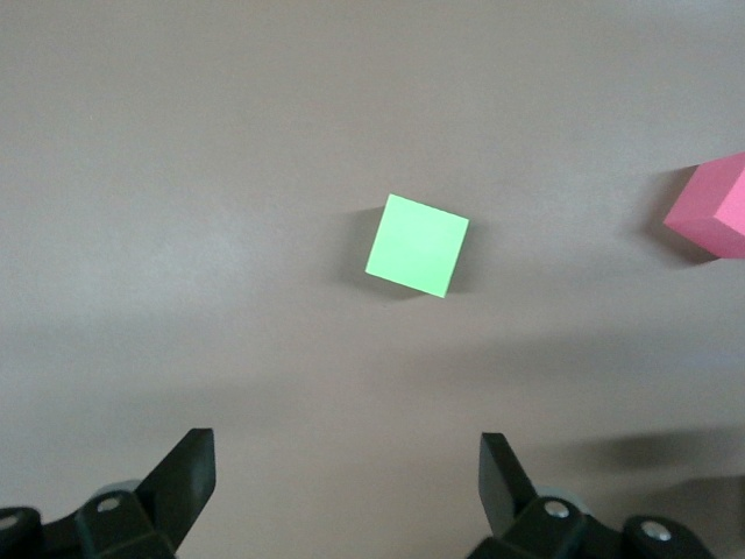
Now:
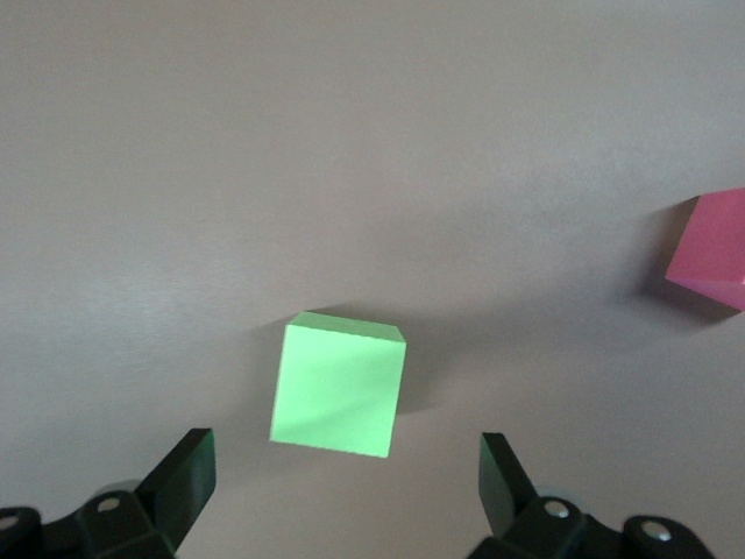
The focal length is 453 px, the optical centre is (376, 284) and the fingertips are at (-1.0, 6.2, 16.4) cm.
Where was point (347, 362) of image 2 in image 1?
[426, 226]
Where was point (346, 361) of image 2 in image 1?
[425, 225]
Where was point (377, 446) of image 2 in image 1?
[438, 287]
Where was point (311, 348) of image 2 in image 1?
[403, 212]
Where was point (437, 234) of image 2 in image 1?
[495, 164]
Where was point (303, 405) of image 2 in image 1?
[391, 251]
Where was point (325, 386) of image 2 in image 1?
[408, 240]
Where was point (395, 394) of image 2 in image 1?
[455, 255]
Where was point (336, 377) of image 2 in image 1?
[417, 235]
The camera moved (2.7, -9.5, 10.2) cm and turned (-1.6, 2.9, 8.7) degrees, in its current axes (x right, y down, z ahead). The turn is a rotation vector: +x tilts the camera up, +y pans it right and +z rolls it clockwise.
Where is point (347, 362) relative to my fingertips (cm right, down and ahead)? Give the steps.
In image 1: (426, 226)
Lens distortion: small
Without the rotation = (426, 226) rotated by (1.6, -2.9, -8.7) degrees = (393, 208)
Shift in y = 208 - 362 = -154 px
Pixels from centre = 208 - 284 = -76 px
Depth = (focal length * move down - pixels from centre * move ahead) / shift = (453 * (-9.5) - (-76) * 10.2) / (-154) = (-4303.5 - (-775.2)) / (-154) = -3528.3 / (-154) = 22.9 cm
Right of the camera = (x - centre x) * depth / focal length = (347 - 376) * 22.9 / 453 = -1.5 cm
Down from the camera = (y - centre y) * depth / focal length = (362 - 284) * 22.9 / 453 = 3.9 cm
Offset = (right, down, depth) - fingertips = (-1.5, 3.9, 22.9) - (-1.0, 6.2, 16.4) = (-0.5, -2.3, 6.5) cm
Would the fingertips close on that exact spot? no
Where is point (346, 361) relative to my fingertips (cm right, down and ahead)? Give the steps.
In image 1: (425, 225)
Lens distortion: small
Without the rotation = (425, 225) rotated by (1.6, -2.9, -8.7) degrees = (392, 207)
Shift in y = 207 - 361 = -154 px
Pixels from centre = 207 - 284 = -77 px
Depth = (focal length * move down - pixels from centre * move ahead) / shift = (453 * (-9.5) - (-77) * 10.2) / (-154) = (-4303.5 - (-785.4)) / (-154) = -3518.1 / (-154) = 22.8 cm
Right of the camera = (x - centre x) * depth / focal length = (346 - 376) * 22.8 / 453 = -1.5 cm
Down from the camera = (y - centre y) * depth / focal length = (361 - 284) * 22.8 / 453 = 3.9 cm
Offset = (right, down, depth) - fingertips = (-1.5, 3.9, 22.8) - (-1.0, 6.2, 16.4) = (-0.5, -2.3, 6.4) cm
Would the fingertips close on that exact spot? no
